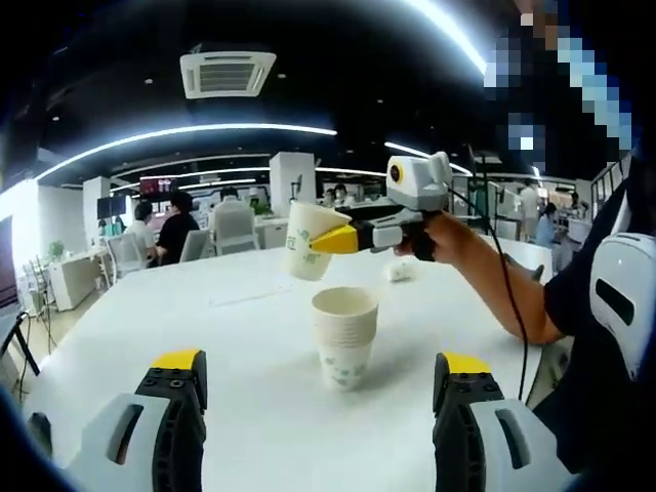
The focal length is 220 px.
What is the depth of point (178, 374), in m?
0.070
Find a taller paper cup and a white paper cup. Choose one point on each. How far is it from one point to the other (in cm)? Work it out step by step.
Taller paper cup: at (311, 220), depth ≈ 22.9 cm
White paper cup: at (342, 364), depth ≈ 21.6 cm
Gap in the image plane ≈ 15.9 cm
Depth gap = 22.9 - 21.6 = 1.3 cm
Distance = √(gap in the image plane² + depth gap²) = √(15.9² + 1.3²) = 16.0 cm
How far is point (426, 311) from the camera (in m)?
0.420
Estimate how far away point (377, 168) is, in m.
5.117
